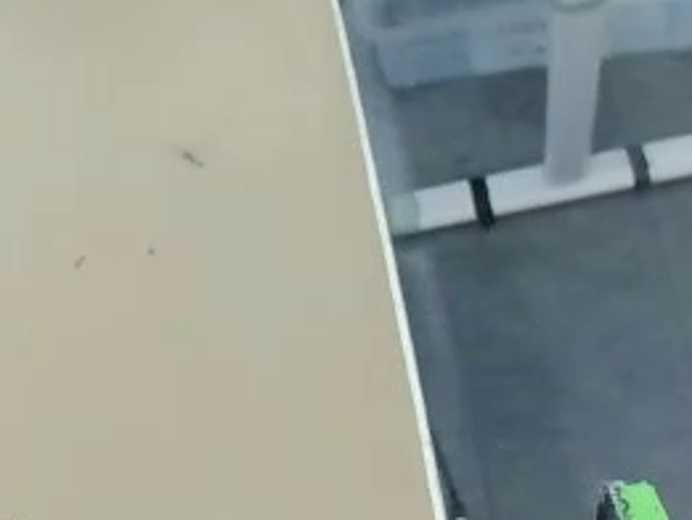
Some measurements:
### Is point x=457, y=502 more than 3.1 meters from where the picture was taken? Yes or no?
No

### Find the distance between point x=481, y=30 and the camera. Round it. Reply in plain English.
Seen from the camera, point x=481, y=30 lies at a depth of 1.4 meters.

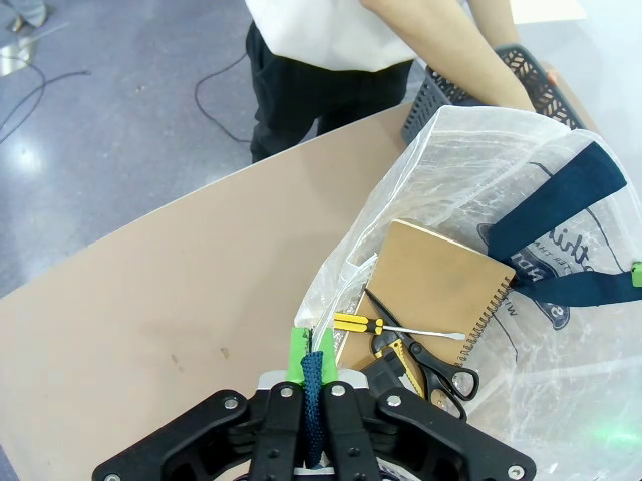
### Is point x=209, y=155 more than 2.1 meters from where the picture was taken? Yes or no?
No

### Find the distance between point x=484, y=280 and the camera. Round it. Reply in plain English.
Seen from the camera, point x=484, y=280 lies at a depth of 0.3 meters.

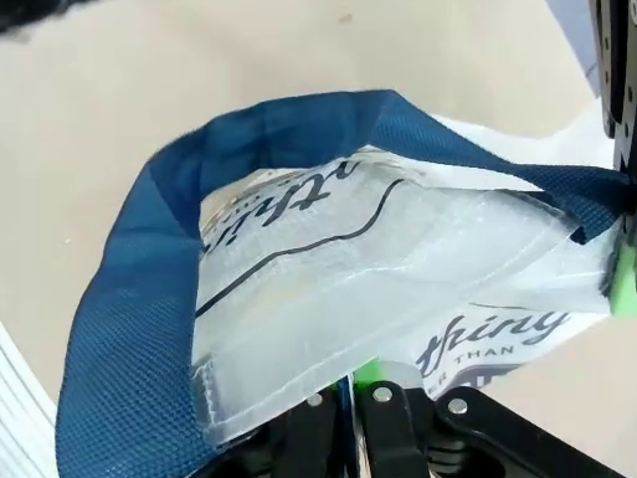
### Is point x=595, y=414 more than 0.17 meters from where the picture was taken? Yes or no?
Yes

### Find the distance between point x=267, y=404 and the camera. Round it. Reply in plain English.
Seen from the camera, point x=267, y=404 lies at a depth of 0.1 meters.

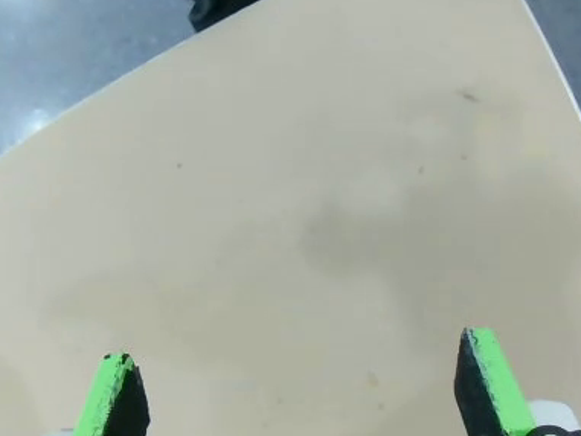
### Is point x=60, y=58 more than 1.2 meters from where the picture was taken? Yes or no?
Yes

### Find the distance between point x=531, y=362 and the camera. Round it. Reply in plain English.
Seen from the camera, point x=531, y=362 lies at a depth of 0.4 meters.

